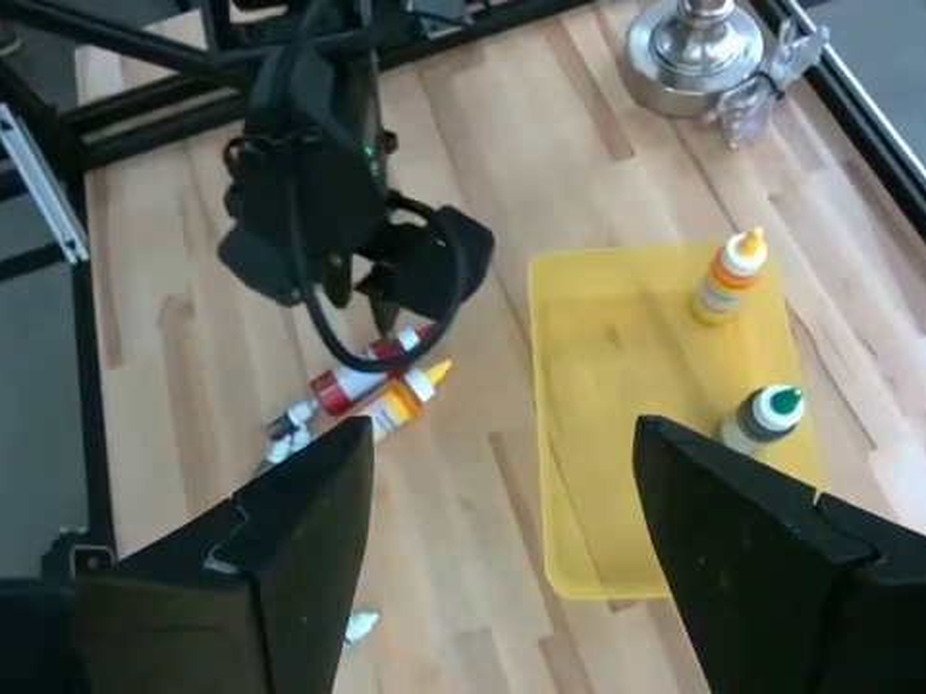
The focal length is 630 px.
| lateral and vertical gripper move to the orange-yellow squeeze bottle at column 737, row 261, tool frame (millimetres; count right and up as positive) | 187, -45 |
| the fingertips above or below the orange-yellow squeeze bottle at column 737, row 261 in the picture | below |
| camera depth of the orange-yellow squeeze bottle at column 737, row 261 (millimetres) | 439 |
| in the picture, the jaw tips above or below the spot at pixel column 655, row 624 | above |
